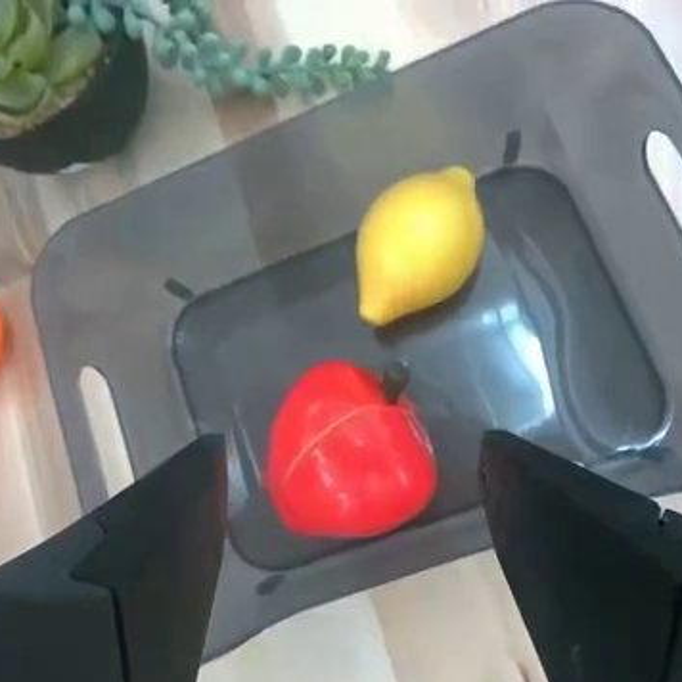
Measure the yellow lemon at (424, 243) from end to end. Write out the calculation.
True span ≈ 4.7 cm
Endpoints: (357, 258), (486, 230)
Apparent span = √((486 − 357)² + (258 − 230)²) = 132 px
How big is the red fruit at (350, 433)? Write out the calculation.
True span ≈ 5.6 cm
Endpoints: (350, 364), (350, 537)
Apparent span = 537 − 364 = 173 px
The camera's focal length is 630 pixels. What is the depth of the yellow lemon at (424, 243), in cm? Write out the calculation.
Distance from the camera = focal length × true span / apparent span = 630 × 4.7 / 132 = 22.4 cm
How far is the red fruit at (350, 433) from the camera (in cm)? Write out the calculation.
Distance from the camera = focal length × true span / apparent span = 630 × 5.6 / 173 = 20.4 cm
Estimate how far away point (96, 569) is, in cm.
6.1
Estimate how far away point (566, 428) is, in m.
0.230
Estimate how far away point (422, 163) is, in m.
0.236
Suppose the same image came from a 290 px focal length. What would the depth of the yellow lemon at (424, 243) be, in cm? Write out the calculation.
Distance from the camera = focal length × true span / apparent span = 290 × 4.7 / 132 = 10.3 cm
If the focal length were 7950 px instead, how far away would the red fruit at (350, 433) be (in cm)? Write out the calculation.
Distance from the camera = focal length × true span / apparent span = 7950 × 5.6 / 173 = 257.3 cm
